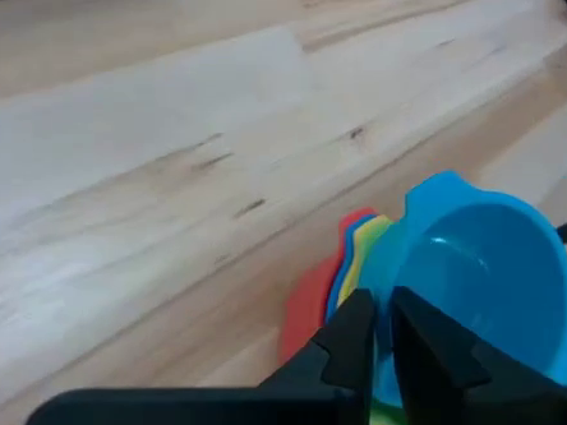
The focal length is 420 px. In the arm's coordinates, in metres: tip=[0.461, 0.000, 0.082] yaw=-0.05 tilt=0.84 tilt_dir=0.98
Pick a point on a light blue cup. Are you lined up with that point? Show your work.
Light blue cup: pixel (473, 250)
Spot straight below the gripper: (268, 335)
Gap right in the picture ≈ 0.040 m
Gap up in the picture ≈ 0.023 m
Picture right, in the arm's axes = (cos(yaw), sin(yaw)) = (cos(-0.05), sin(-0.05)) = (0.999, -0.050)
Picture up, in the arm's axes = (-sin(yaw), cos(yaw)) = (0.050, 0.999)
Move = gap right × picture right + gap up × picture up = 0.040 × (0.999, -0.050) + 0.023 × (0.050, 0.999) = (0.041, 0.021) m
New position = tip + move = (0.461, 0.000) + (0.041, 0.021) = (0.502, 0.021) m
Distance to move = √(0.041² + 0.021²) = 0.046 m
Lined up (within 0.02 m)? 0.046 ≥ 0.02, so no
